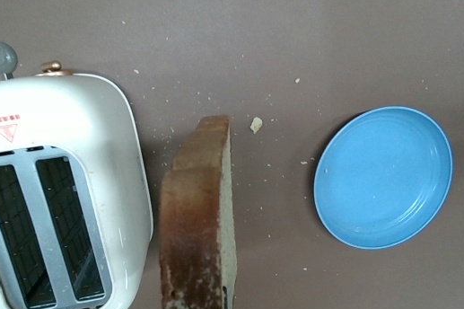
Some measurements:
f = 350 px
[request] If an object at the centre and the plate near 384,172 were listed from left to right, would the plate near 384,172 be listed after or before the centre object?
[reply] after
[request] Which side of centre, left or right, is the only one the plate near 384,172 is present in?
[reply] right
